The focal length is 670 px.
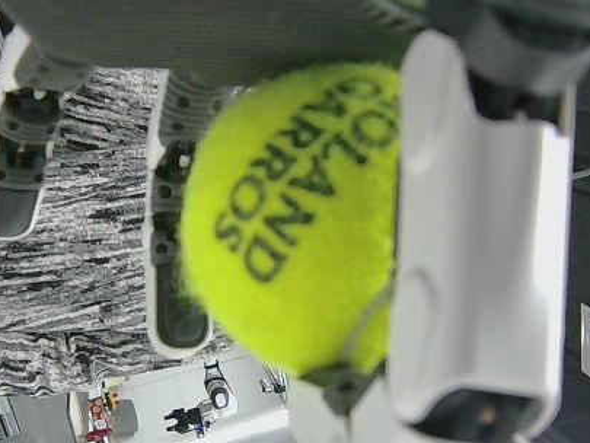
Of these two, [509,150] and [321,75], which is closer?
[509,150]

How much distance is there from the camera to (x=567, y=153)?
0.075 meters

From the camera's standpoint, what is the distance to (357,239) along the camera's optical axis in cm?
9.4

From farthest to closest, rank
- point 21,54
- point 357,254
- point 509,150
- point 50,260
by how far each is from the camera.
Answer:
1. point 50,260
2. point 21,54
3. point 357,254
4. point 509,150

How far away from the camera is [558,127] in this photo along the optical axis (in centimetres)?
7.6

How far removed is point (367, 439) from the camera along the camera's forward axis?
83 mm

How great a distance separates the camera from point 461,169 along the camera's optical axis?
0.235 feet

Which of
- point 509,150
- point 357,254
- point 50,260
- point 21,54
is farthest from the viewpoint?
point 50,260

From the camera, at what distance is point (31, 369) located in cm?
107.0

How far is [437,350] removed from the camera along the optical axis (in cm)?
7.1

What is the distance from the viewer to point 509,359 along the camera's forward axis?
7.2 cm

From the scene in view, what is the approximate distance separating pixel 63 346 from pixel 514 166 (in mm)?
1115

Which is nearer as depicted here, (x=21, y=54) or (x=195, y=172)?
(x=195, y=172)

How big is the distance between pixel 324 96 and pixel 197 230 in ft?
0.090

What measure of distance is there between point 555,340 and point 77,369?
3.698 ft

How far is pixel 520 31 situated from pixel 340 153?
0.032 metres

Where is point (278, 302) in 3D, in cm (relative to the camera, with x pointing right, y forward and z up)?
(-0.2, 9.7, -1.2)

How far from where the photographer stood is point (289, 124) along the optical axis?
0.096 metres

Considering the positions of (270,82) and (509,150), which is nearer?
(509,150)

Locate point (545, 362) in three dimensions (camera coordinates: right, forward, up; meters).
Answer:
(0.027, 0.074, -0.015)

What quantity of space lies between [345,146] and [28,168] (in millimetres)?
128

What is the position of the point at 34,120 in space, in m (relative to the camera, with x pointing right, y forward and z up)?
(-0.070, 0.178, 0.028)
